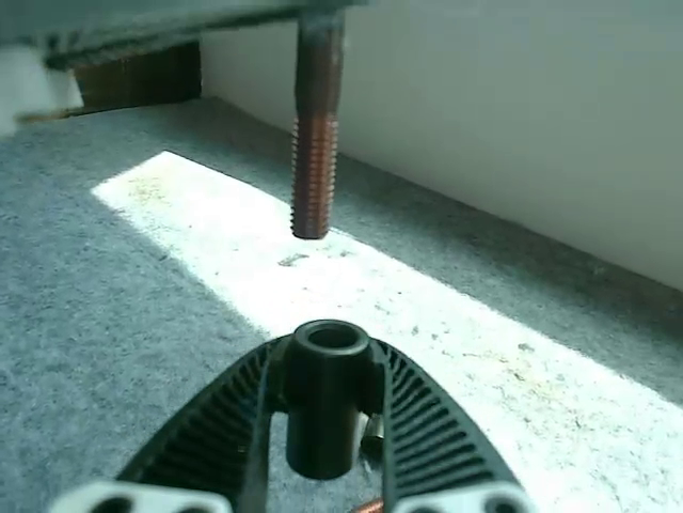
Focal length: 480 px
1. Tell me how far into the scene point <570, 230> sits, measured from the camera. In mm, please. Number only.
462
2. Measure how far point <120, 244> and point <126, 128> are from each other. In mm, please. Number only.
275
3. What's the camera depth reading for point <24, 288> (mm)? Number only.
327
